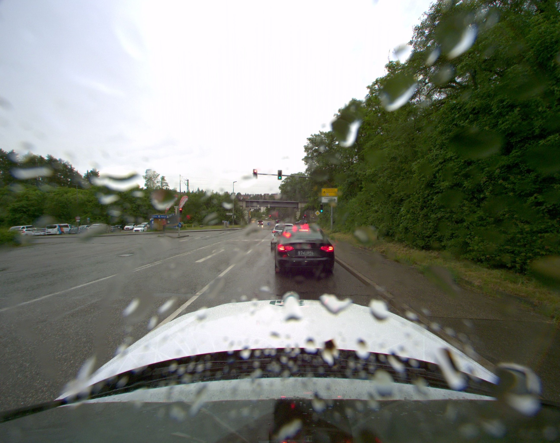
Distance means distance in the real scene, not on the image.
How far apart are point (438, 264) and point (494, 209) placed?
1852mm

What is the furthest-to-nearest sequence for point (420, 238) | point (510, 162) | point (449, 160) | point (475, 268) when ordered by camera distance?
point (420, 238), point (449, 160), point (475, 268), point (510, 162)

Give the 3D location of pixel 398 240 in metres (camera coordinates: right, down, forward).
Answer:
(5.56, 0.98, 10.15)

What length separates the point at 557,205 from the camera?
3.89 metres

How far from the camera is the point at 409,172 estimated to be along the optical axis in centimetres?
924

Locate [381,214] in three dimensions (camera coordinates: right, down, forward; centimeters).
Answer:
(532, -32, 1142)

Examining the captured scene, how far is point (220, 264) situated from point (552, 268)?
8.34 meters

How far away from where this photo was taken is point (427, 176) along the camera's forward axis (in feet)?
24.7

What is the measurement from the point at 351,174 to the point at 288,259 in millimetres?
17814

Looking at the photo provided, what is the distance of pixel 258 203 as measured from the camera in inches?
3102

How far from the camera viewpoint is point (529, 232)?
14.6ft

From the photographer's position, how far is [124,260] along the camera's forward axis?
869 centimetres

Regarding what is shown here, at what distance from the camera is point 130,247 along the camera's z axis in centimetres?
1380

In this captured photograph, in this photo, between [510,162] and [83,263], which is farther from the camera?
[83,263]

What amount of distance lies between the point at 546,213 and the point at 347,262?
180 inches

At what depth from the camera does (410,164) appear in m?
9.67

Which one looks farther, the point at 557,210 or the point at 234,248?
the point at 234,248

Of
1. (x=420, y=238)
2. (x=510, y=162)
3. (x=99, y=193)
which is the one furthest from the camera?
(x=99, y=193)

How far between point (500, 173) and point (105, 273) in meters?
11.0

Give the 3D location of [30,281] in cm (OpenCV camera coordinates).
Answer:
(-687, 163, 567)

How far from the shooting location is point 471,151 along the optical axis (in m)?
5.82

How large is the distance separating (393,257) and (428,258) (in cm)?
118

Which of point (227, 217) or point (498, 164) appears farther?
point (227, 217)
